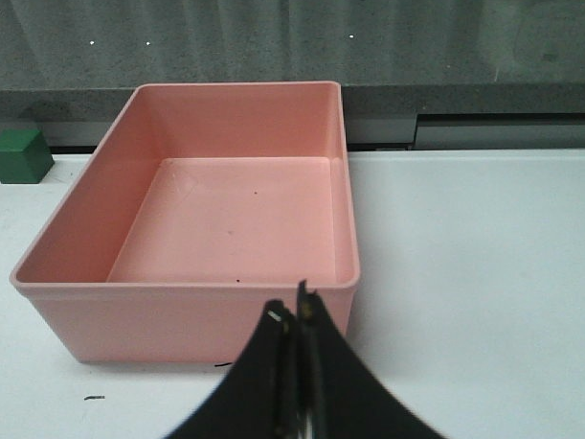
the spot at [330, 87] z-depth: 0.542 meters
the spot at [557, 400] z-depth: 0.352 meters
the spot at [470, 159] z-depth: 0.593 meters
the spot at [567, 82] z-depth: 0.542 meters
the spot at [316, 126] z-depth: 0.574 meters
